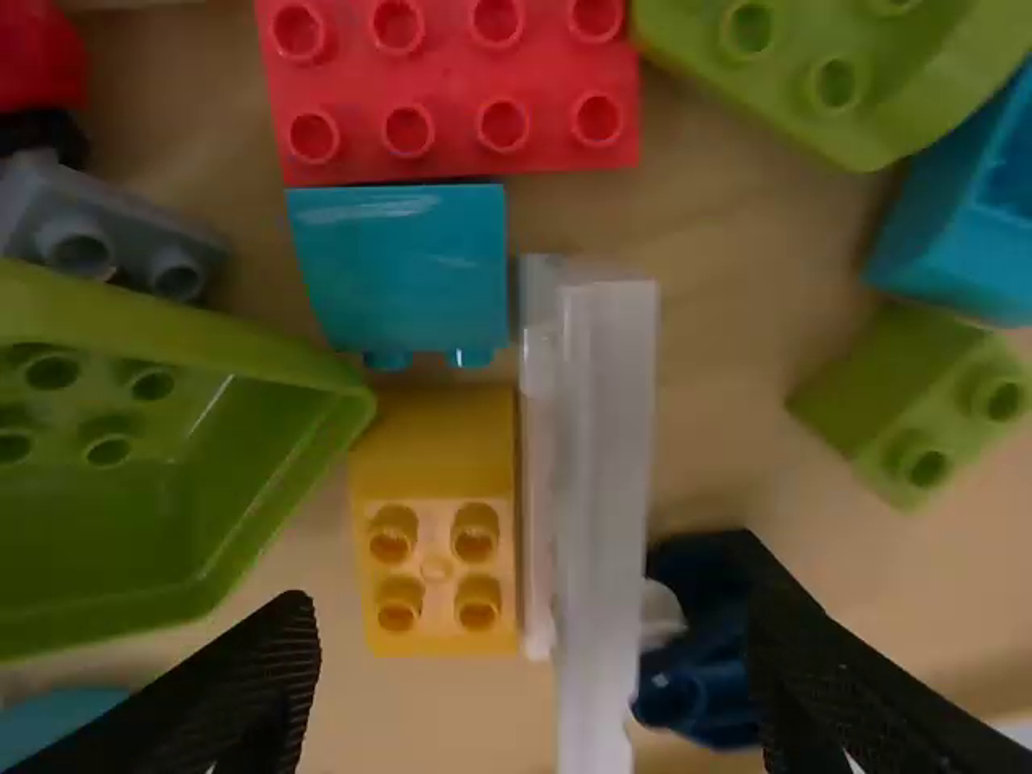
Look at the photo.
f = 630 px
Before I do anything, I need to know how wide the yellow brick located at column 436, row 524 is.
Approximately 0.031 m

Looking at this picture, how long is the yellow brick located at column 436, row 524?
Approximately 0.055 m

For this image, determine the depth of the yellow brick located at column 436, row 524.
Approximately 0.120 m

